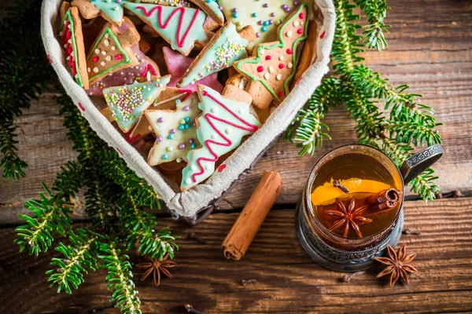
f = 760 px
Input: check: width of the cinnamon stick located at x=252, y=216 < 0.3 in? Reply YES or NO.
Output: NO
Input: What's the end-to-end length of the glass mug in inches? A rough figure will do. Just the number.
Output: 5
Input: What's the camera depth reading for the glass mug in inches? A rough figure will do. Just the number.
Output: 22
